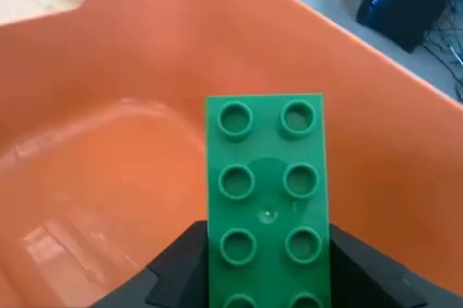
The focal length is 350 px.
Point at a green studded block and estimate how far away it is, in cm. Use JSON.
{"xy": [266, 200], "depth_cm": 9.6}
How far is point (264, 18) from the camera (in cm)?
18.8
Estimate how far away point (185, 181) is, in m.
0.241
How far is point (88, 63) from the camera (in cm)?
22.5
